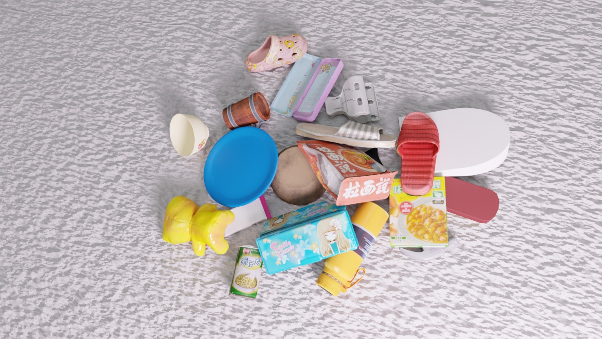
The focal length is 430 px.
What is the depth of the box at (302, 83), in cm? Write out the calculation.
Edges: (331, 58), (297, 120)
Actual size parallel to the image plane ≈ 20.3 cm
Size in the image = √((331 − 297)² + (120 − 58)²) = 71 px
Distance from the camera = focal length × actual size ÷ size in the image = 430 × 20.3 ÷ 71 = 122.9 cm
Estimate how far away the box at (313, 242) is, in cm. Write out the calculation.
Edges: (258, 252), (351, 221)
Actual size parallel to the image plane ≈ 23.0 cm
Size in the image = √((351 − 258)² + (252 − 221)²) = 98 px
Distance from the camera = focal length × actual size ÷ size in the image = 430 × 23.0 ÷ 98 = 100.9 cm
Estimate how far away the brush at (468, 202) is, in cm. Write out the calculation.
Edges: (445, 191), (498, 209)
Actual size parallel to the image plane ≈ 13.7 cm
Size in the image = √((498 − 445)² + (209 − 191)²) = 56 px
Distance from the camera = focal length × actual size ÷ size in the image = 430 × 13.7 ÷ 56 = 105.2 cm
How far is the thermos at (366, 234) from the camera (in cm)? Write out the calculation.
Edges: (386, 199), (329, 292)
Actual size parallel to the image plane ≈ 26.0 cm
Size in the image = √((386 − 329)² + (292 − 199)²) = 109 px
Distance from the camera = focal length × actual size ÷ size in the image = 430 × 26.0 ÷ 109 = 102.6 cm
